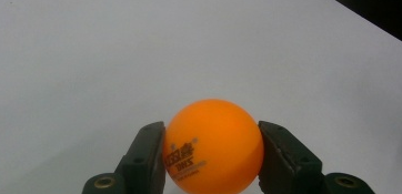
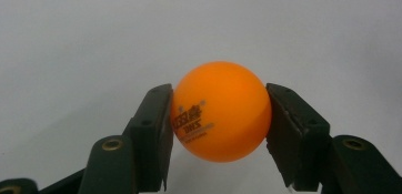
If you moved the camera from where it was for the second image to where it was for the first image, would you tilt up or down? Up.
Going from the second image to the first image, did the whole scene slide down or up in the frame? Down.
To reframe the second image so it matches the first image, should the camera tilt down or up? Up.
